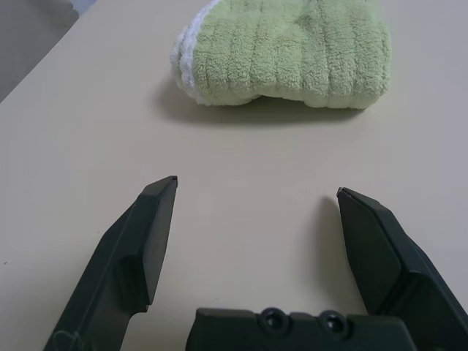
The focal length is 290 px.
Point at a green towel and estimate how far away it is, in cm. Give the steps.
Pixel: (319, 53)
Endpoints: (171, 54), (390, 54)
Size in pixels = 390 - 171 = 219 px
True size ≈ 13.1 cm
Distance = focal length * true size / size in pixels = 290 * 13.1 / 219 = 17.3 cm
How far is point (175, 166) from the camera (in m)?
0.19
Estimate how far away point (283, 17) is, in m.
0.18
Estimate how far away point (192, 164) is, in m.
0.19
